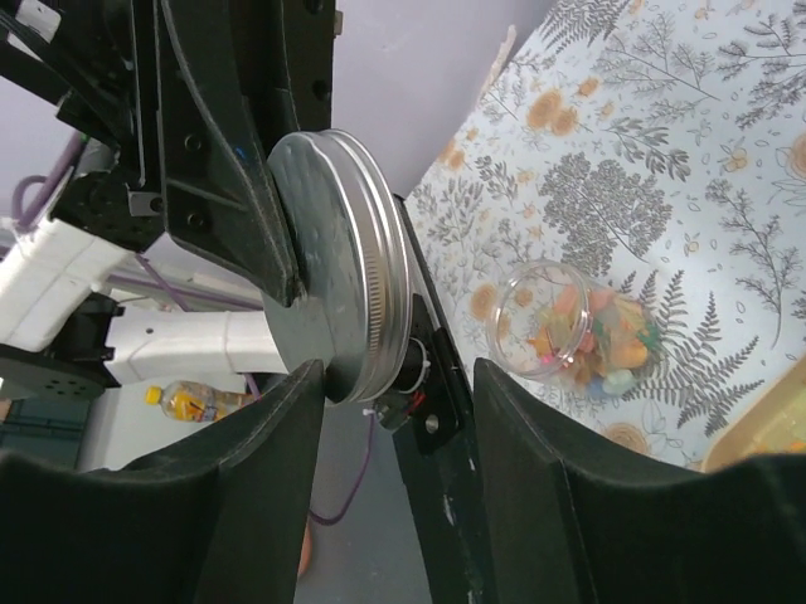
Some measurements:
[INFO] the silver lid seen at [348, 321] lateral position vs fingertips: 1.4 centimetres to the left
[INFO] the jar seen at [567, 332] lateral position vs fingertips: 12.4 centimetres to the right
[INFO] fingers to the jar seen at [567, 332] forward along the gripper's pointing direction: 14.3 centimetres
